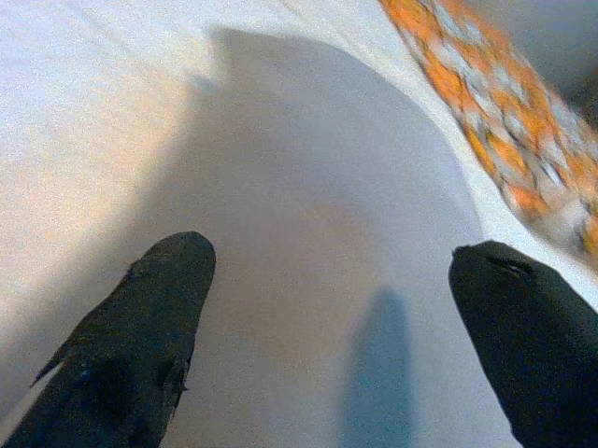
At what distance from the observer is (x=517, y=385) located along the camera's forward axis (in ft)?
0.24

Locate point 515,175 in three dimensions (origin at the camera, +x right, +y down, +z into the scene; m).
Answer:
(0.344, -0.082, 0.618)

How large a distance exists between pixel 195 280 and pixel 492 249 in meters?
0.07

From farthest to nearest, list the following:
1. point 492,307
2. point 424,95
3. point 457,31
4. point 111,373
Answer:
point 457,31, point 424,95, point 492,307, point 111,373

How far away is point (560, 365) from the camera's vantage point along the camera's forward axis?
64 millimetres

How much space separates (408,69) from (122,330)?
680mm

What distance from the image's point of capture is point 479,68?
0.82m

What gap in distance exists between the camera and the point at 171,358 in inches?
2.81

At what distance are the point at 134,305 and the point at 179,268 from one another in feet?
0.05

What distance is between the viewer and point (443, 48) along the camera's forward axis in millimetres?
786

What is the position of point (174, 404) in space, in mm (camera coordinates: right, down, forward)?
(-25, 35, 74)

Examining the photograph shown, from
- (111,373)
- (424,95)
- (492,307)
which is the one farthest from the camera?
(424,95)

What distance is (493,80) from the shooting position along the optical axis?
2.704 ft

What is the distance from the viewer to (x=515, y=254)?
8.2cm

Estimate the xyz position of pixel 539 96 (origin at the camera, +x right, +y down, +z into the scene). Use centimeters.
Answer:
(57.1, -31.3, 92.0)

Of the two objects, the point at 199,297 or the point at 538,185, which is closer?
the point at 199,297

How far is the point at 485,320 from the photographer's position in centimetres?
8.6

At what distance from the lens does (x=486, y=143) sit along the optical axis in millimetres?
633

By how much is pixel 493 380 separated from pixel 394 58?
65.0 cm

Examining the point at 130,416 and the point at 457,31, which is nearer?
the point at 130,416

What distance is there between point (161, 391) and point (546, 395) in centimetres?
6.8

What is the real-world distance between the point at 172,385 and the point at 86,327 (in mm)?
20

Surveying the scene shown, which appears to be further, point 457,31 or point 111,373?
point 457,31
